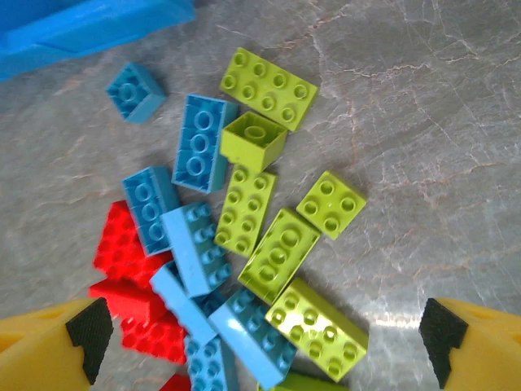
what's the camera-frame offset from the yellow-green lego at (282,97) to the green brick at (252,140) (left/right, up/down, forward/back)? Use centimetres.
Left 2.0 cm / down 3.0 cm / back 0.9 cm.

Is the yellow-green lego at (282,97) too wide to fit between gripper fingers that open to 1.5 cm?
Yep.

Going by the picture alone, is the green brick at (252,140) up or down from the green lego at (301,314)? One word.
Up.

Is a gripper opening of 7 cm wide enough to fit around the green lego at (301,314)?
Yep.

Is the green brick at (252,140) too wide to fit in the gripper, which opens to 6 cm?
Nope.

